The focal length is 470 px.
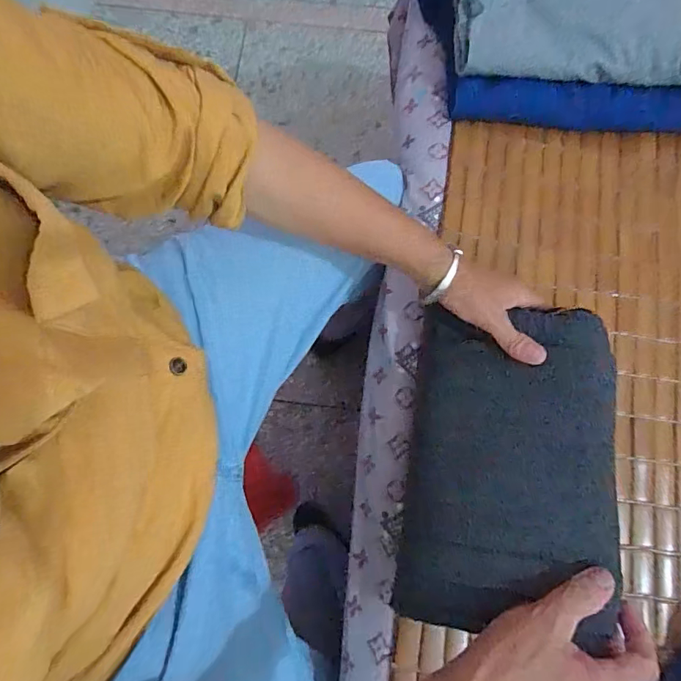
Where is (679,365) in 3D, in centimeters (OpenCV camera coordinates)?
(35.2, 2.6, 48.3)

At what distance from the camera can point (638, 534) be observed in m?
0.456

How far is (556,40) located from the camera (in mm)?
481

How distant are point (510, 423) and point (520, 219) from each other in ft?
0.763

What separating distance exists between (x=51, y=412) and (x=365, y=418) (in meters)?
0.340

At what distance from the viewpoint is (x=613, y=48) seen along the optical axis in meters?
0.471

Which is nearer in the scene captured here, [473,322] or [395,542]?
[473,322]

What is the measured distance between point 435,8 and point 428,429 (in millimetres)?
475

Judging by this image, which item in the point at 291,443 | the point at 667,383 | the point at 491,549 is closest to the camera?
the point at 491,549

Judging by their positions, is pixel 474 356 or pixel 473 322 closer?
pixel 473 322

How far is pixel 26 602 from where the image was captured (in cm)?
19.3

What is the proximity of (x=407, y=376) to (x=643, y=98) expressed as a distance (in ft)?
1.320

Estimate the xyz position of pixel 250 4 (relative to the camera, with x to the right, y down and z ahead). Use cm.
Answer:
(-22.4, -84.1, 114.5)

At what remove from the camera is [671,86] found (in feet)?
1.643

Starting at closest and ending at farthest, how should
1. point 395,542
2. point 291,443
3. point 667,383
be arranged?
point 395,542 → point 667,383 → point 291,443

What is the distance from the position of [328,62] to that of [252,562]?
43.85 inches

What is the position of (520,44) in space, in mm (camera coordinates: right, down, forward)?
(192, -315, 485)

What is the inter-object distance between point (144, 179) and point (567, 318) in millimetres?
337

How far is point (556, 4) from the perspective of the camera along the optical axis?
479 mm

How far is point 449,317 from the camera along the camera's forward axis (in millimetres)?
466

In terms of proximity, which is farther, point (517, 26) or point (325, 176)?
point (517, 26)

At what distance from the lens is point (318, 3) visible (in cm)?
113.4

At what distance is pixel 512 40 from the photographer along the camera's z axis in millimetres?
485
